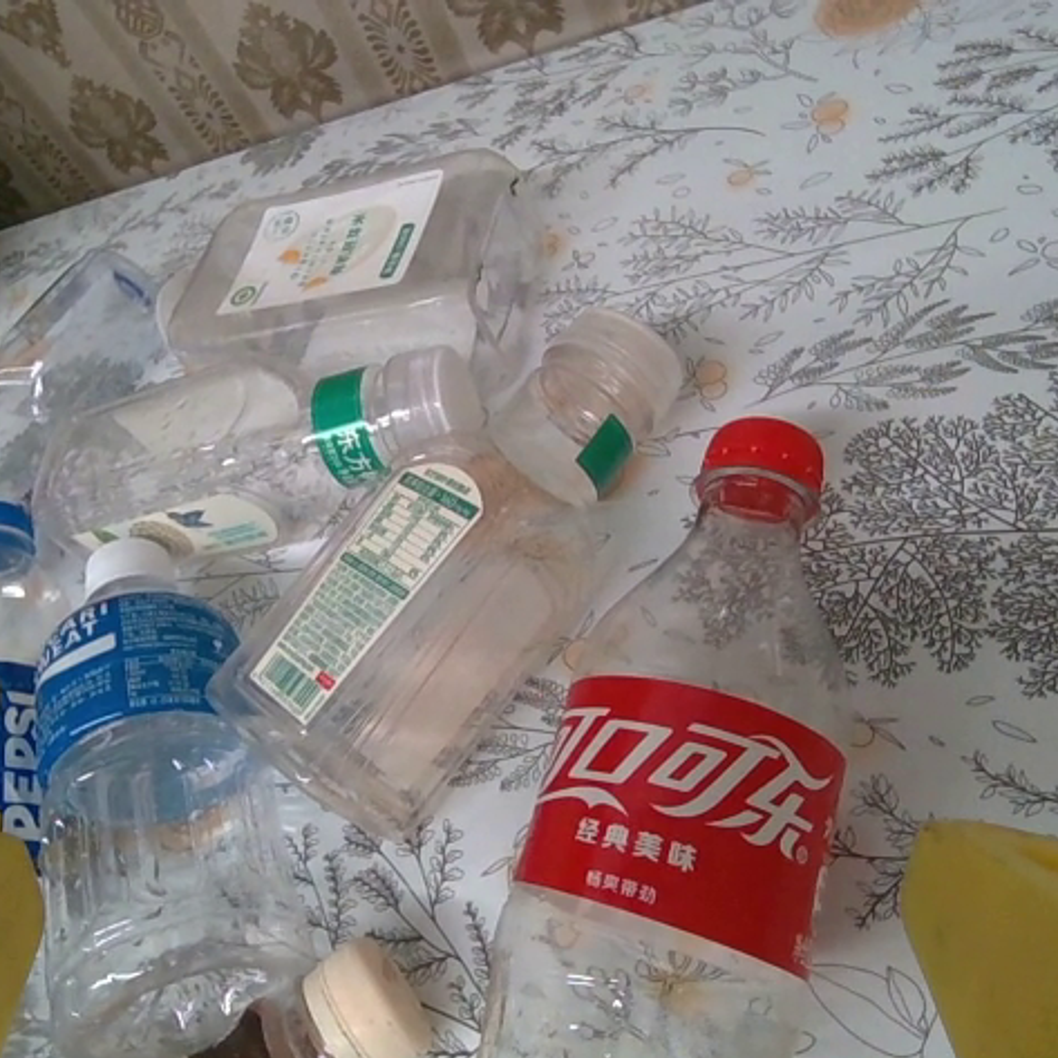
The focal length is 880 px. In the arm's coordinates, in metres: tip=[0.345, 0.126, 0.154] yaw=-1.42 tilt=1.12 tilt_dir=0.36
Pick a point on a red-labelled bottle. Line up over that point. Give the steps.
Red-labelled bottle: pixel (690, 824)
Spot straight below the gripper: (720, 1024)
Error right in the picture ~ 0.010 m, ignoring height (the point only appears left of the landing spot because of the viewpoint)
Error up in the picture ~ 0.026 m
Picture right, in the arm's axes = (cos(yaw), sin(yaw)) = (cos(-1.42), sin(-1.42)) = (0.150, -0.989)
Picture up, in the arm's axes = (-sin(yaw), cos(yaw)) = (0.989, 0.150)
Move = error right * picture right + error up * picture up = 0.010 * (0.150, -0.989) + 0.026 * (0.989, 0.150) = (0.027, -0.006) m
Goal = tip + move = (0.345, 0.126) + (0.027, -0.006) = (0.372, 0.120) m
Distance to move = sqrt(0.027**2 + (-0.006)**2) = 0.028 m
Lined up before moving (within 0.02 m)? 0.028 >= 0.02, so no
